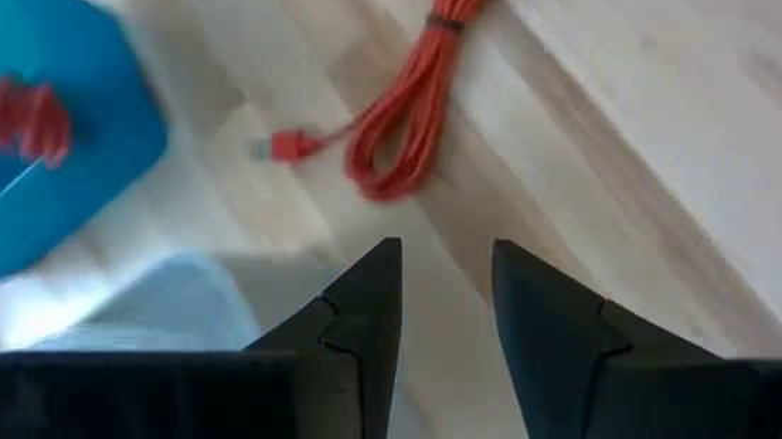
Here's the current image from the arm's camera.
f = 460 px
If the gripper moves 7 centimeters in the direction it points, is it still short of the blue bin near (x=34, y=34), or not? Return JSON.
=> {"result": true}
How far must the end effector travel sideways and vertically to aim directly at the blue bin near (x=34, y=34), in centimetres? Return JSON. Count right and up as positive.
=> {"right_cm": -19.0, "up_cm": 5.1}
